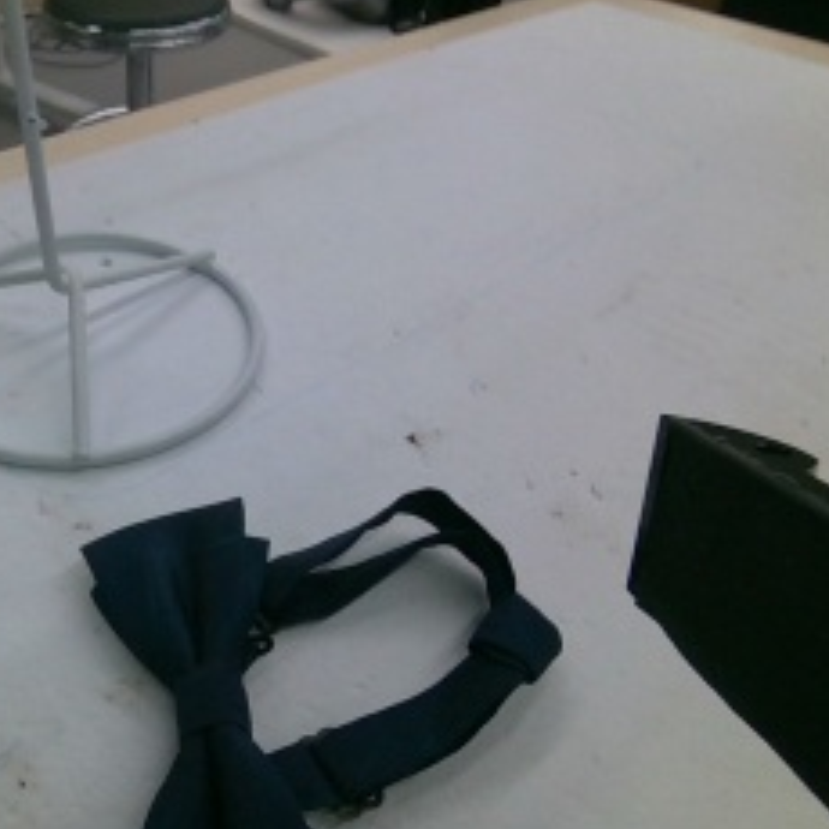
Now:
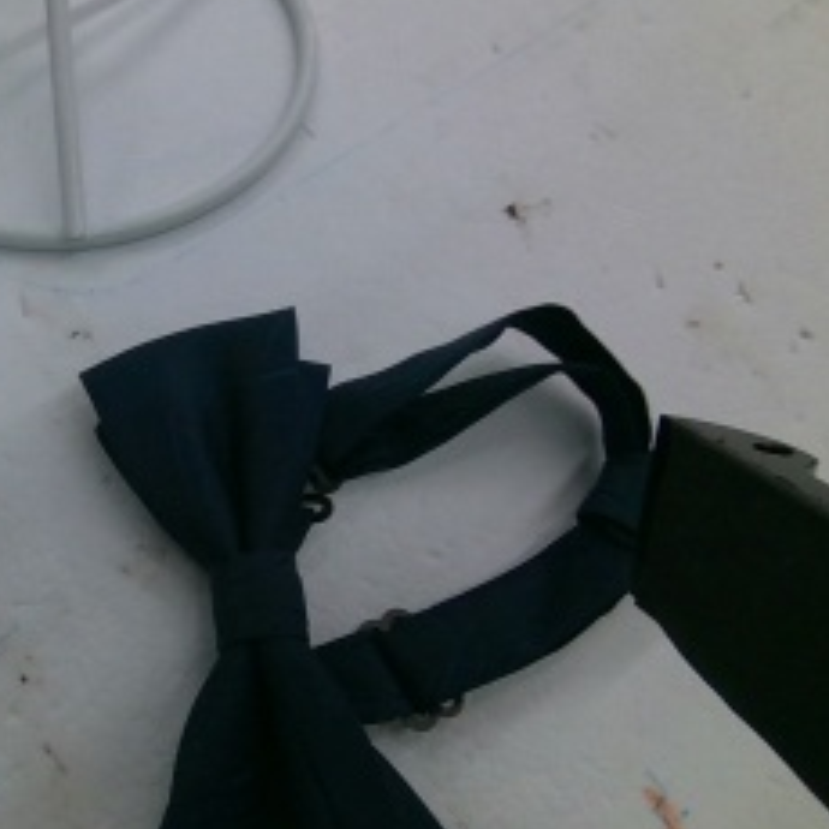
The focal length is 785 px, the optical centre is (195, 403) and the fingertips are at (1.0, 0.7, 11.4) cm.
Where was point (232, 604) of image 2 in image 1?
[189, 704]
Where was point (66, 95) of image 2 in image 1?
[80, 365]
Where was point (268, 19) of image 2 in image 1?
[229, 317]
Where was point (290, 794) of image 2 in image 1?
out of view
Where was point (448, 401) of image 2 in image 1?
[361, 568]
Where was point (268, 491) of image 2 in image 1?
[219, 623]
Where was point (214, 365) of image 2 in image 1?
[181, 538]
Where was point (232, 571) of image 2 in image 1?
[190, 679]
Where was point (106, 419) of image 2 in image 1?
[100, 581]
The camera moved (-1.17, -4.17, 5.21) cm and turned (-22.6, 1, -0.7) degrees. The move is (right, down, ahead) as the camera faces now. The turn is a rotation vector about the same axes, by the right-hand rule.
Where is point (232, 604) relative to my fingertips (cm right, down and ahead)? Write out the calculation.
In image 1: (189, 704)
Lens distortion: small
Without the rotation = (189, 704) rotated by (22.6, -1, 0.7) degrees = (174, 381)
Parallax in y = 381 - 604 = -223 px
Pixels from centre = 381 - 403 = -22 px
Depth = (focal length · move down - pixels from centre · move ahead) / parallax = (785 · (-4.17) - (-22) · 5.21) / (-223) = (-3273.45 - (-114.62)) / (-223) = -3158.83 / (-223) = 14.2 cm
Right of the camera = (x - centre x) · depth / focal length = (232 - 195) · 14.2 / 785 = 0.7 cm
Down from the camera = (y - centre y) · depth / focal length = (604 - 403) · 14.2 / 785 = 3.6 cm
From the fingertips = (right, down, depth) - fingertips = (0.7, 3.6, 14.2) - (1.0, 0.7, 11.4) = (-0.3, 2.9, 2.8) cm
Between the fingers? no
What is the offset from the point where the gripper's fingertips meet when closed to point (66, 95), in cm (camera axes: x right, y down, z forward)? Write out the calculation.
In image 1: (80, 365)
Lens distortion: small
Without the rotation = (80, 365) rotated by (22.6, -1, 0.7) degrees = (55, 28)
Parallax in y = 28 - 95 = -67 px
Pixels from centre = 28 - 403 = -375 px
Depth = (focal length · move down - pixels from centre · move ahead) / parallax = (785 · (-4.17) - (-375) · 5.21) / (-67) = (-3273.45 - (-1953.75)) / (-67) = -1319.7 / (-67) = 19.7 cm
Right of the camera = (x - centre x) · depth / focal length = (66 - 195) · 19.7 / 785 = -3.2 cm
Down from the camera = (y - centre y) · depth / focal length = (95 - 403) · 19.7 / 785 = -7.7 cm
From the fingertips = (right, down, depth) - fingertips = (-3.2, -7.7, 19.7) - (1.0, 0.7, 11.4) = (-4.2, -8.4, 8.3) cm
Between the fingers? no
